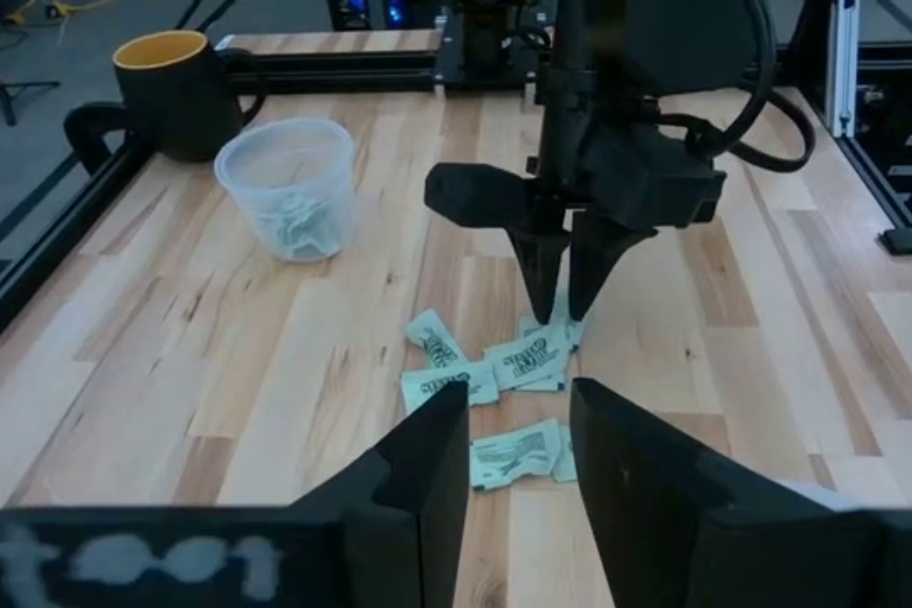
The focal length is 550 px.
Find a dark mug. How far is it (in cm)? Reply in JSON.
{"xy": [179, 110], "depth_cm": 52.5}
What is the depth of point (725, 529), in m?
0.054
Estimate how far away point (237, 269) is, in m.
0.461
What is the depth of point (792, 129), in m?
0.578
